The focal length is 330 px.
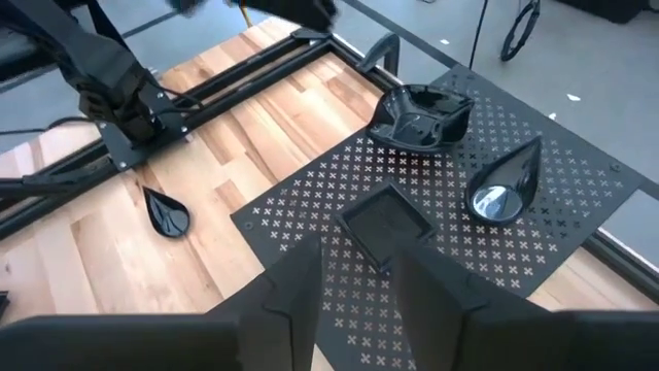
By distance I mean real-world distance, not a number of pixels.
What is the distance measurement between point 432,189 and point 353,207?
0.274 ft

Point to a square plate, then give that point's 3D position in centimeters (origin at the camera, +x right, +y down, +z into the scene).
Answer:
[386,221], at (5.1, 2.8, 28.7)

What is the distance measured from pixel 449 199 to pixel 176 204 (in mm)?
370

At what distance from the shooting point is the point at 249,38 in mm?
688

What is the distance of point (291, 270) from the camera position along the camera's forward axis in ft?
0.25

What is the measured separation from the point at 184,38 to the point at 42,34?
205.6 cm

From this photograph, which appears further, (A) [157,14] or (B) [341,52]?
(A) [157,14]

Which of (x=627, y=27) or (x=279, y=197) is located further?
(x=627, y=27)

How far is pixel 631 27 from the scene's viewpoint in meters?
1.81

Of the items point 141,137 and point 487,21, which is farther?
point 487,21

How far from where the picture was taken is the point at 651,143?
1.43m

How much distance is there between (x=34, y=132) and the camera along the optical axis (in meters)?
0.61

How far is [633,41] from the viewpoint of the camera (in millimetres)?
1759

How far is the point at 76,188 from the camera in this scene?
1.663 feet

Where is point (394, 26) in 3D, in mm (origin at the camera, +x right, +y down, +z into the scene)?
(412, -985, 2033)

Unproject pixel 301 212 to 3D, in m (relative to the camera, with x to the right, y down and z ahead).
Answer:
(-0.025, 0.023, 0.316)

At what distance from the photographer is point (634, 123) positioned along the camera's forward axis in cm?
149.5

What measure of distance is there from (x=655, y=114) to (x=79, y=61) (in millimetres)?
2106
